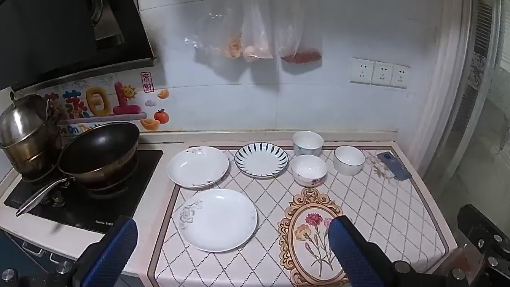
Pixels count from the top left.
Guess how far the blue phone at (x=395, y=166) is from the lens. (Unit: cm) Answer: Approximately 72.2 centimeters.
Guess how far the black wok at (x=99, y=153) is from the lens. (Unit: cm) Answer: Approximately 77.1 centimeters.
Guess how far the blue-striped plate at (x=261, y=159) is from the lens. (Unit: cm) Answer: Approximately 81.2 centimeters.
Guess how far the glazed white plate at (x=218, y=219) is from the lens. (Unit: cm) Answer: Approximately 61.3 centimeters.
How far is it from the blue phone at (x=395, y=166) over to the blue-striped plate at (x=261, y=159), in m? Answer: approx 0.520 meters
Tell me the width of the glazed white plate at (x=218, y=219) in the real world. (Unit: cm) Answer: Best guess: 22.7 centimeters.
